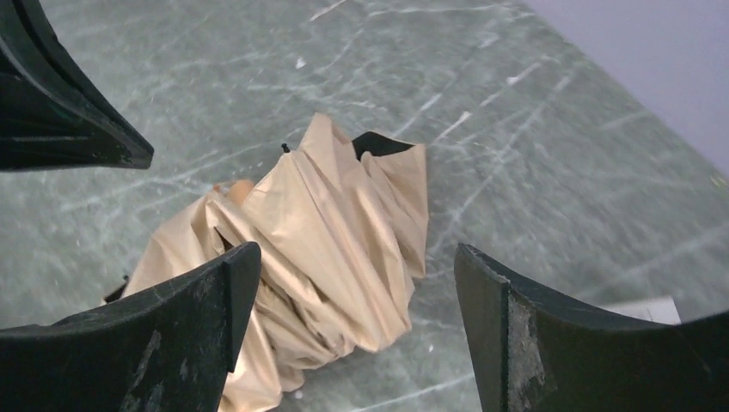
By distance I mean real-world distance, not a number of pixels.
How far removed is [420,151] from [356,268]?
0.676 feet

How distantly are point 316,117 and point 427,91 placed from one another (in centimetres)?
22.2

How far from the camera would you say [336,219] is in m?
0.233

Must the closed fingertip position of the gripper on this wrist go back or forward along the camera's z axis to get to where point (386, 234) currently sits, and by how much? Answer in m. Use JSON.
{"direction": "forward", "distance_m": 0.104}

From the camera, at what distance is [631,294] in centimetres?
36.1

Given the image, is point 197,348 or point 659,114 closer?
point 197,348

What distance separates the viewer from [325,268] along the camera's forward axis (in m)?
0.236

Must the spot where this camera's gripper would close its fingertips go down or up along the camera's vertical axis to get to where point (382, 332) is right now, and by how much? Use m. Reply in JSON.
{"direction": "down", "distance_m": 0.066}

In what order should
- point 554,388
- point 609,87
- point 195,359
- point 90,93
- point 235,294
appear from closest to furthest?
point 554,388 < point 195,359 < point 235,294 < point 90,93 < point 609,87

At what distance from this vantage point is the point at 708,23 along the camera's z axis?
1.043ft

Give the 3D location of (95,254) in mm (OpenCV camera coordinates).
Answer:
(-293, 54, 392)

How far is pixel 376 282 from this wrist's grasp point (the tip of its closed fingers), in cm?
9.4

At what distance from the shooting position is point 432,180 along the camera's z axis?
1.319 feet

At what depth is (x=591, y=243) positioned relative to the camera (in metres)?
0.376

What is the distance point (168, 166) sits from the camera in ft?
1.372

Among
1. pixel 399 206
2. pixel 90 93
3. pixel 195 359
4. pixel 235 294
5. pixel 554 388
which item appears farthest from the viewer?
pixel 399 206

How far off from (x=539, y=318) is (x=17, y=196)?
551 mm

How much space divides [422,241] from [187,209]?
8.28 inches

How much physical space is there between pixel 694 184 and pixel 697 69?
11.9 centimetres

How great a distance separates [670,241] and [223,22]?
56.9cm

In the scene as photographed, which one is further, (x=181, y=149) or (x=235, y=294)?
(x=181, y=149)

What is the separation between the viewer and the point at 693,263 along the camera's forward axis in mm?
366

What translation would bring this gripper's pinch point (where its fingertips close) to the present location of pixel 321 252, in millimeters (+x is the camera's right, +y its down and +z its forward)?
(-25, 12, 85)

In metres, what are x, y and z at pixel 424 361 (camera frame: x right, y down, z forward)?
(0.050, 0.149, 0.351)

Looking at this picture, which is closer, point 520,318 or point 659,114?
point 520,318

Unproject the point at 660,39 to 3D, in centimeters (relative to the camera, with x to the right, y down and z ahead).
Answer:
(28.1, -16.1, 35.8)

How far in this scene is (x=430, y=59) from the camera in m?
0.445
